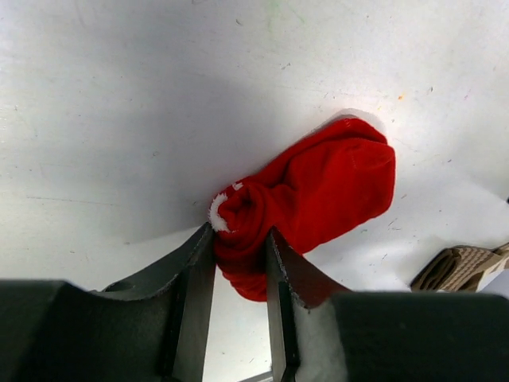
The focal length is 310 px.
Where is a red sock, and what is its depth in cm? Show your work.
Location: (334, 183)
Opposite edges: (218, 264), (386, 138)
Span in pixels = √((386 - 218)² + (264 - 138)²) = 210 px
Actual span ≈ 10.8 cm
Depth = focal length × actual span / span in pixels = 310 × 10.8 / 210 = 15.9 cm
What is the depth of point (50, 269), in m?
0.13
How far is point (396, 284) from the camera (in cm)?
35.1
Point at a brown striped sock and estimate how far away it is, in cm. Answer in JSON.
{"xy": [457, 267], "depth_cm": 34.8}
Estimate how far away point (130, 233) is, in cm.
13.9
